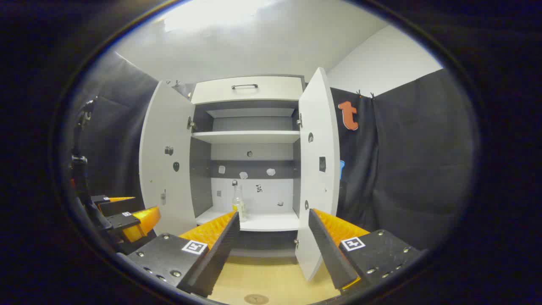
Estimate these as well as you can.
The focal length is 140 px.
### I want to know how far the point at (357, 206) is from the camera.
89.5 cm

### I want to know how far the point at (368, 108) is from the camera.
95.9 cm

### I want to know how far the point at (266, 80) is from the camera.
53.6 cm

### I want to know how far the point at (189, 182) is from the camera.
49.9 cm

